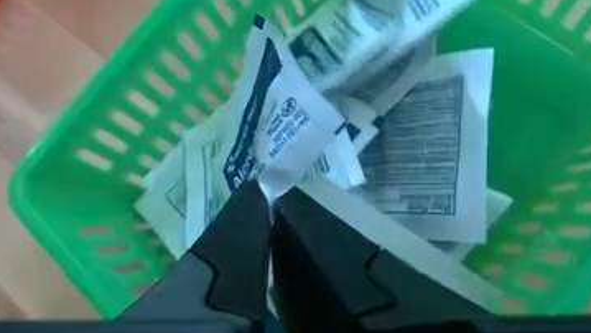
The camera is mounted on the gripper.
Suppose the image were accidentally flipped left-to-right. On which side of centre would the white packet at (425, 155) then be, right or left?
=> left
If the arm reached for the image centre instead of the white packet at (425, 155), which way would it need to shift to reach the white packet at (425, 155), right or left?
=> right
